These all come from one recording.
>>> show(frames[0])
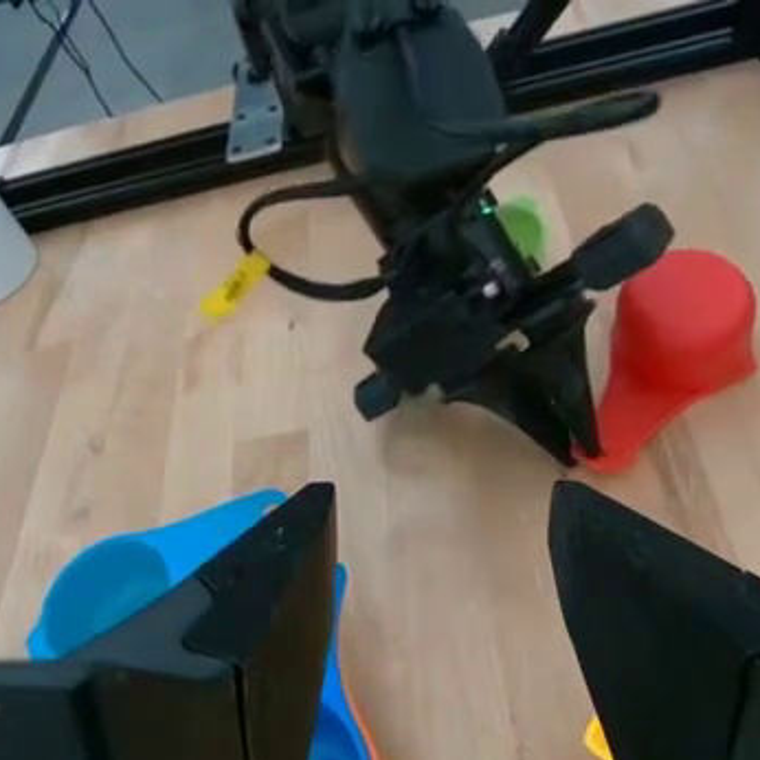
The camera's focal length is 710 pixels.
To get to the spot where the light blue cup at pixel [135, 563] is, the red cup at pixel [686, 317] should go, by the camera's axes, 29 centimeters to the left, 13 centimeters down and 0 centimeters forward.
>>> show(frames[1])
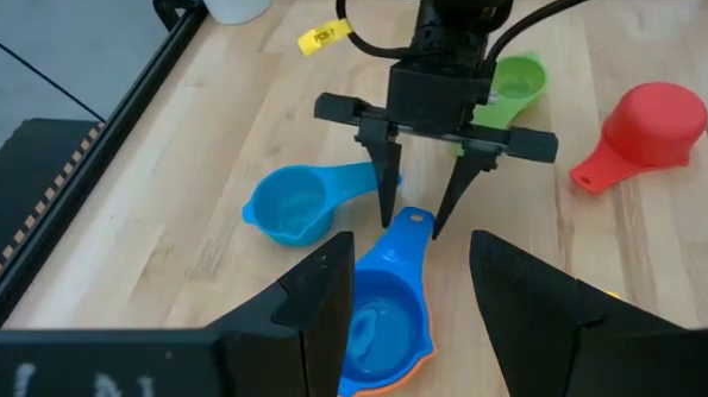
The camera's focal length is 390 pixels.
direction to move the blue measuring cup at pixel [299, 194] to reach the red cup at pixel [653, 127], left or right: right
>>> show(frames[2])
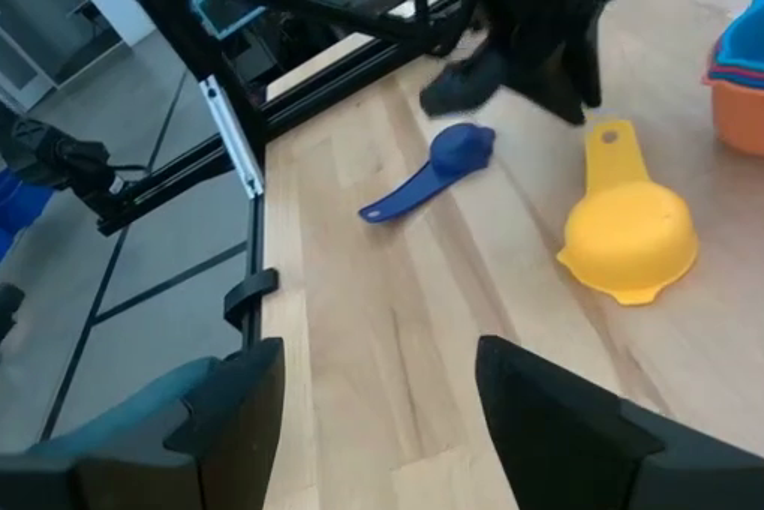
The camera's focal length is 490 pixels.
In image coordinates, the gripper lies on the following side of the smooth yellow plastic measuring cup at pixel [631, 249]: left.
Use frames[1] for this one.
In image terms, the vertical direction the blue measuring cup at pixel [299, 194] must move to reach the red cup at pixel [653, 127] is up.
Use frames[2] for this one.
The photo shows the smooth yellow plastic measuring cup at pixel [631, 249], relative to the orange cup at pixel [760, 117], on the left.
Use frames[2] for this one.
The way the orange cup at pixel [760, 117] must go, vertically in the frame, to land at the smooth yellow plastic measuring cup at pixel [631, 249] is down.
